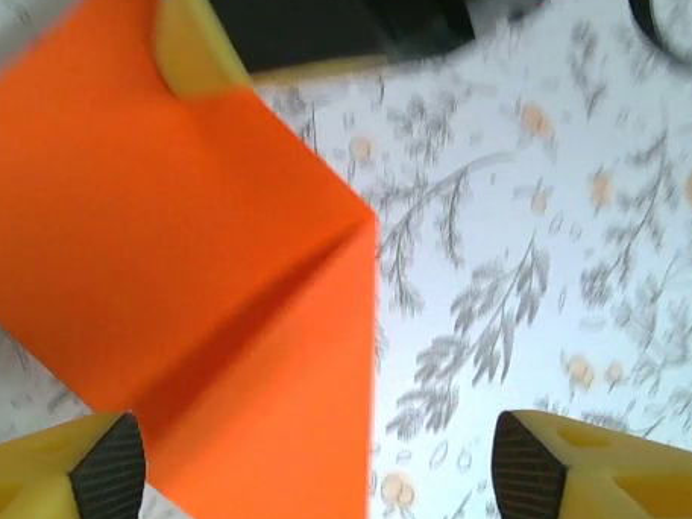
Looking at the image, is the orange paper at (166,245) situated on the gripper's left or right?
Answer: left
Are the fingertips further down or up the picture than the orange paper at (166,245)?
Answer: down
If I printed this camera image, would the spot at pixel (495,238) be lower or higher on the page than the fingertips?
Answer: higher
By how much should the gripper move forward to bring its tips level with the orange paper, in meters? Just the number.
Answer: 0.084
